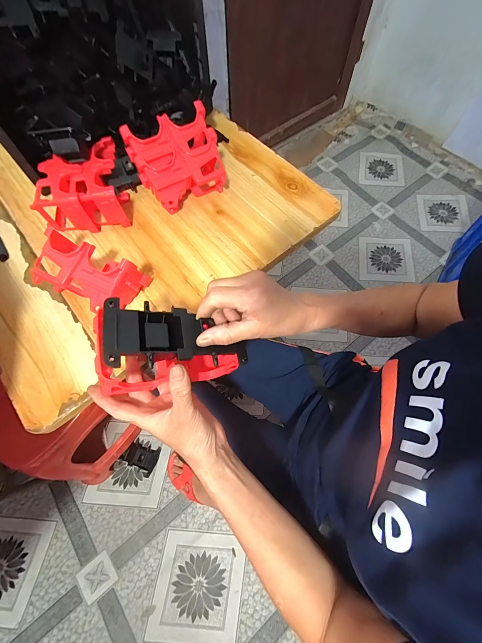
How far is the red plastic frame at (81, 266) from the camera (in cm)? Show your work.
Edge pixels: (45, 241), (147, 287)
Physical size: about 17.6 cm
Size in the image = sqrt((147 - 45)^2 + (287 - 241)^2) = 112 px
Focal length: about 270 px
Depth = focal length * physical size / size in the image = 270 * 17.6 / 112 = 42.4 cm
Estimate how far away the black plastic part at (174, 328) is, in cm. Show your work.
Edge pixels: (102, 353), (242, 343)
Physical size: about 14.6 cm
Size in the image = sqrt((242 - 102)^2 + (353 - 343)^2) = 140 px
Depth = focal length * physical size / size in the image = 270 * 14.6 / 140 = 28.2 cm
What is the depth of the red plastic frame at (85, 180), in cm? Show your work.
Edge pixels: (32, 202), (129, 202)
Physical size: about 17.9 cm
Size in the image = 129 - 32 = 97 px
Depth = focal length * physical size / size in the image = 270 * 17.9 / 97 = 49.8 cm
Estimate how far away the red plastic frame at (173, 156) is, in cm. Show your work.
Edge pixels: (163, 114), (196, 196)
Physical size: about 16.3 cm
Size in the image = sqrt((196 - 163)^2 + (196 - 114)^2) = 88 px
Depth = focal length * physical size / size in the image = 270 * 16.3 / 88 = 50.0 cm
